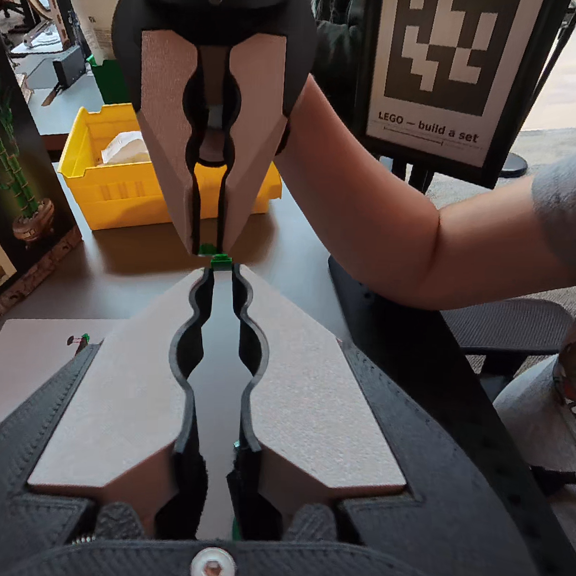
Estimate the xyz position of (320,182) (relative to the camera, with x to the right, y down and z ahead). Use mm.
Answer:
(23, -87, 334)

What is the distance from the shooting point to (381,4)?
585 mm

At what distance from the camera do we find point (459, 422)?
35.2 centimetres

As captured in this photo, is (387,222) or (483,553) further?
(387,222)

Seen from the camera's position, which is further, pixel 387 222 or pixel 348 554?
pixel 387 222

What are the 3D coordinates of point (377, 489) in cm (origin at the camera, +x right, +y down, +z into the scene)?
(1.4, 3.4, 6.6)

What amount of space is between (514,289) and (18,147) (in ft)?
1.706

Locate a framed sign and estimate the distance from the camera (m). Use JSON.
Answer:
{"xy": [461, 20], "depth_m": 0.537}

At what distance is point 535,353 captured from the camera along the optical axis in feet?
1.889

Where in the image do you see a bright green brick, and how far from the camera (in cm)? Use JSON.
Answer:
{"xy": [220, 259], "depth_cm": 15.6}

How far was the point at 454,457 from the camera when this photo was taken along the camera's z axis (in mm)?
73

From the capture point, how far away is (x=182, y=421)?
72 mm

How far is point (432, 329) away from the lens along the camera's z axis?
1.387ft

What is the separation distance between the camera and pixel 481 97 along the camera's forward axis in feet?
1.862

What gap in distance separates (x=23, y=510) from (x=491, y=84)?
647mm

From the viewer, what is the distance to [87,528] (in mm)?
54

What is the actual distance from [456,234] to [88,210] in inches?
17.69

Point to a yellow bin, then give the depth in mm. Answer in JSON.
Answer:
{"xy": [124, 183], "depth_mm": 489}

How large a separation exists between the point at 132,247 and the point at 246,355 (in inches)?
18.08
